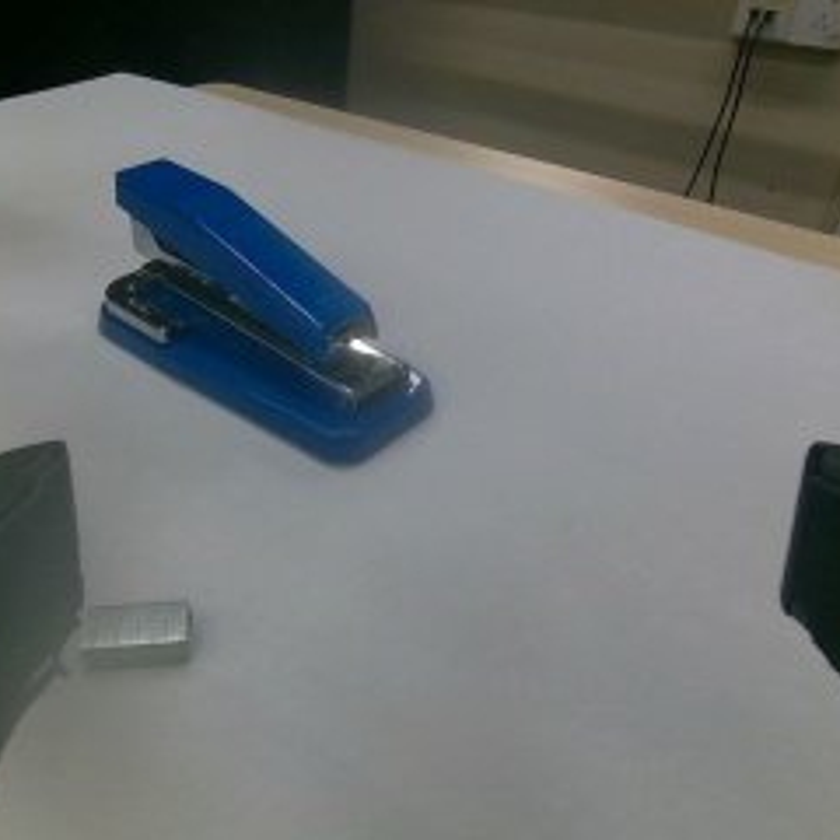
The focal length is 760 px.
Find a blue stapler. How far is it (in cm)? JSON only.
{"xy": [232, 313], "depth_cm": 26.3}
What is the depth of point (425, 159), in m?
0.466
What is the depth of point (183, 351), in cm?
26.7
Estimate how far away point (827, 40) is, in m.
1.196
